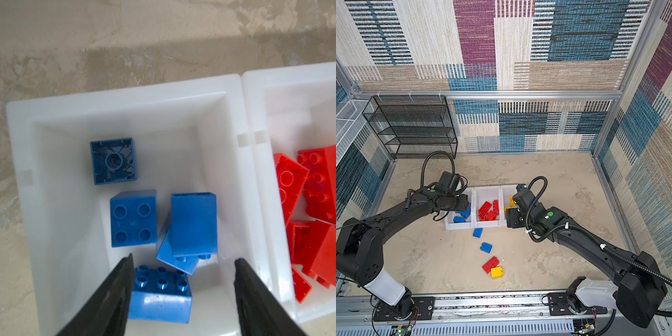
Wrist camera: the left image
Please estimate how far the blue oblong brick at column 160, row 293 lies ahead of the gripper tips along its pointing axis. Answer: Approximately 2.3 cm.
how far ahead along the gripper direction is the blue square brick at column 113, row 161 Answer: I'd say 7.3 cm.
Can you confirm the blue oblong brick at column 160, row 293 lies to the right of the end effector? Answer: No.
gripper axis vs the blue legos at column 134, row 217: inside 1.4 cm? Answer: No.
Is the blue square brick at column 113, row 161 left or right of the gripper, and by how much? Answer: Just about 5.5 cm to the left.
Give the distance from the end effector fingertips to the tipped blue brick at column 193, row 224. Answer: 3.6 cm.
